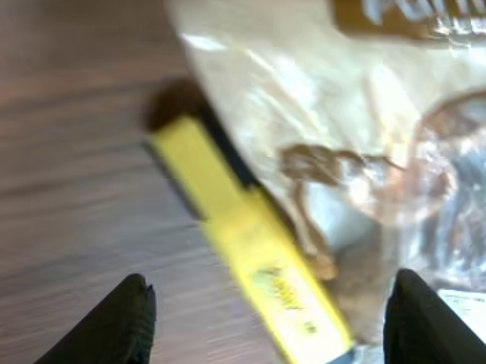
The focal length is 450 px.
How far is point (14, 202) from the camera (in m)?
0.16
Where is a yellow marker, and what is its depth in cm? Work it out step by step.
Position in the image: (246, 234)
Edge pixels: (227, 264), (284, 227)
Span in the image = √((284 − 227)² + (264 − 227)²) = 68 px
Actual span ≈ 2.4 cm
Depth = focal length × actual span / span in the image = 450 × 2.4 / 68 = 15.9 cm
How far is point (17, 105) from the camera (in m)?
0.15
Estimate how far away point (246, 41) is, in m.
0.13
